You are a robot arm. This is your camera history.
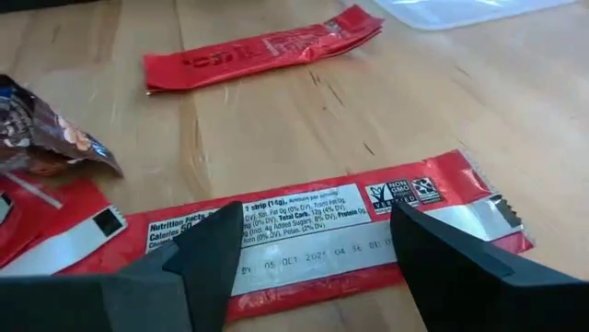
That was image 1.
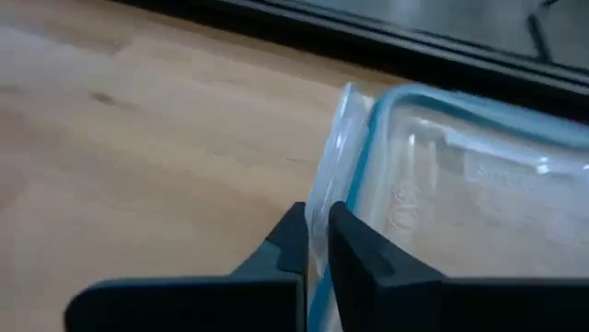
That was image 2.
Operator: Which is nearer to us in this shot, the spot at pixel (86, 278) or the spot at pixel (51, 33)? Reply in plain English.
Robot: That's the spot at pixel (86, 278).
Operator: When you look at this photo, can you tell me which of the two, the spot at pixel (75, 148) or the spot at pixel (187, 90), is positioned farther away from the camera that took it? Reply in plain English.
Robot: It's the spot at pixel (187, 90).
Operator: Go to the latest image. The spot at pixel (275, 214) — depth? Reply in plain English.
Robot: That's 12.6 cm.
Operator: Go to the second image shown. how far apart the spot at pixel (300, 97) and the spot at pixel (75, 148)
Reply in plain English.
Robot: About 11.2 cm apart.
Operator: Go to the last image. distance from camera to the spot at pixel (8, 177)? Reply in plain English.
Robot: Looks like 12.4 cm.
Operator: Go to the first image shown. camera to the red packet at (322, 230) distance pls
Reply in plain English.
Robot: Its depth is about 11.4 cm.
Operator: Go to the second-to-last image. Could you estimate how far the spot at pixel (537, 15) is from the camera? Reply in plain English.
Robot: The depth is 22.5 cm.
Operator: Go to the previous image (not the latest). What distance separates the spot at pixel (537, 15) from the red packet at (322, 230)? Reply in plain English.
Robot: Roughly 24.9 cm in a straight line.
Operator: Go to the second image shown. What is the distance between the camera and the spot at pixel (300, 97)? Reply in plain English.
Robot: About 16.5 cm from the camera.
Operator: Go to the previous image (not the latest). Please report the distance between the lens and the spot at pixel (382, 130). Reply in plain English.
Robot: Approximately 15.0 cm.
